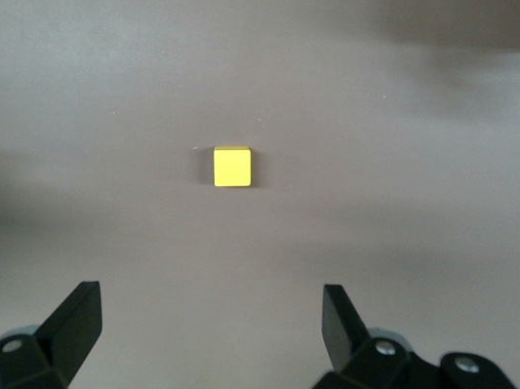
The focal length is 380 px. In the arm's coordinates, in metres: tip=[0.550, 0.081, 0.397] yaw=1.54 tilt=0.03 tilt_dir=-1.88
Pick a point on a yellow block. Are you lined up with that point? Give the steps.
Yellow block: at (232, 160)
Spot straight below the gripper: (237, 173)
Gap right in the picture ≈ -0.007 m
Gap up in the picture ≈ 0.018 m
Picture right, in the arm's axes = (cos(yaw), sin(yaw)) = (cos(1.54), sin(1.54)) = (0.031, 1.000)
Picture up, in the arm's axes = (-sin(yaw), cos(yaw)) = (-1.000, 0.031)
Move = gap right × picture right + gap up × picture up = -0.007 × (0.031, 1.000) + 0.018 × (-1.000, 0.031) = (-0.018, -0.006) m
Target = tip + move = (0.550, 0.081) + (-0.018, -0.006) = (0.532, 0.075) m
Length of the move = √((-0.018)² + (-0.006)²) = 0.019 m
Lined up (within 0.02 m)? 0.019 < 0.02, so yes
